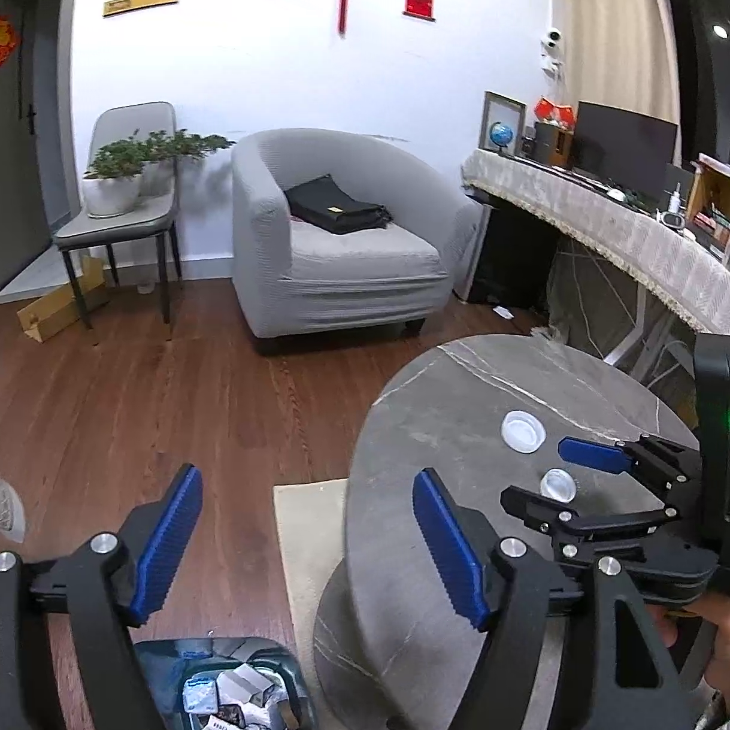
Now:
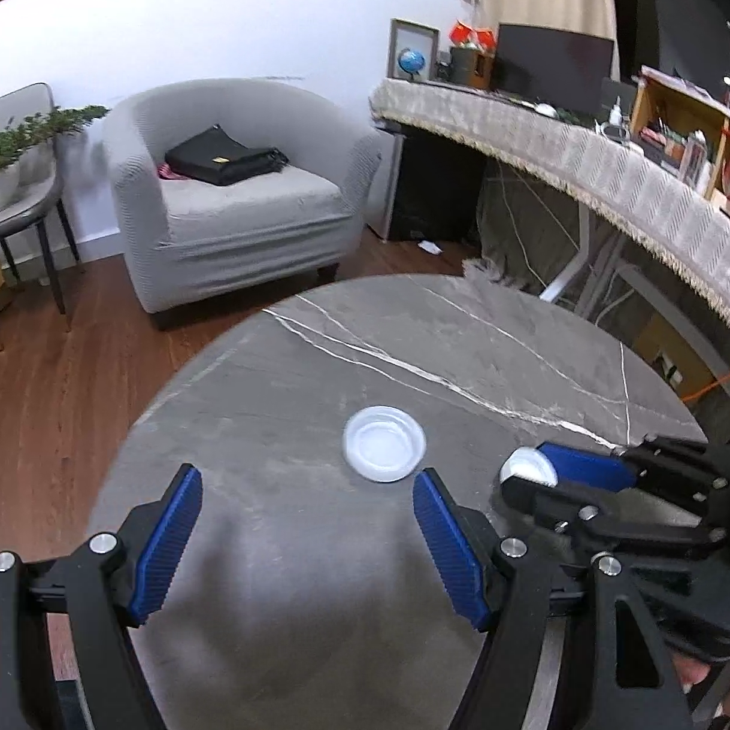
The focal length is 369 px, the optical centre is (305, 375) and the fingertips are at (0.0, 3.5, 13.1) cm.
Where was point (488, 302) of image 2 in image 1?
[570, 359]
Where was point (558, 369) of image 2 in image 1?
[616, 409]
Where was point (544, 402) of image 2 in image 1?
[604, 426]
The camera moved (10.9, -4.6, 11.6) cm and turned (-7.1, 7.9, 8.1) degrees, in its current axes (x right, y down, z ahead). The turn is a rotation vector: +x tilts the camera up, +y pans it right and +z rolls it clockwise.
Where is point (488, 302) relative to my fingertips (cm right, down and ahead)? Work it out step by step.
In image 1: (570, 359)
Lens distortion: too large to triangulate
Depth: about 28.6 cm
Right of the camera: about 15.8 cm
Down from the camera: about -6.3 cm
From the fingertips = (right, down, depth) - fingertips = (15.8, -6.3, 28.6) - (0.0, 3.5, 13.1) = (15.8, -9.8, 15.5) cm
Would closing now pinch that exact spot? no
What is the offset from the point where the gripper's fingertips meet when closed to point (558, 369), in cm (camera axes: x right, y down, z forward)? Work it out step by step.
In image 1: (616, 409)
Lens distortion: too large to triangulate
Depth: about 23.4 cm
Right of the camera: about 19.4 cm
Down from the camera: about -0.5 cm
From the fingertips = (right, down, depth) - fingertips = (19.4, -0.5, 23.4) - (0.0, 3.5, 13.1) = (19.4, -4.0, 10.3) cm
Would closing now pinch that exact spot? no
